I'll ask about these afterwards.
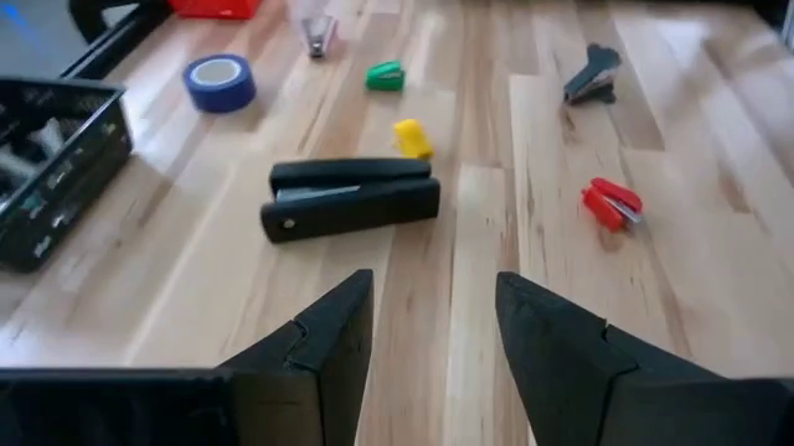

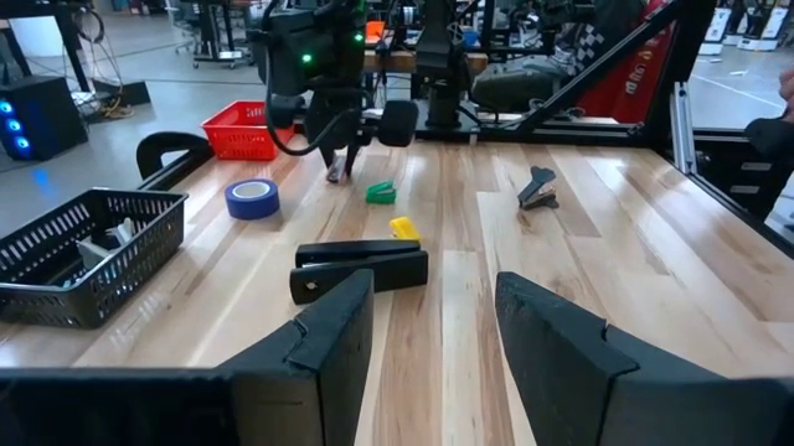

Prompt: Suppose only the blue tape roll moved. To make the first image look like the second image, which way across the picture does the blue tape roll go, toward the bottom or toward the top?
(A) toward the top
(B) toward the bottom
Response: B

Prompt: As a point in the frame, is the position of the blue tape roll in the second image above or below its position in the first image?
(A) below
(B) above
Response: A

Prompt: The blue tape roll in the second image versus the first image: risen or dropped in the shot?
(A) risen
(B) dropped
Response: B

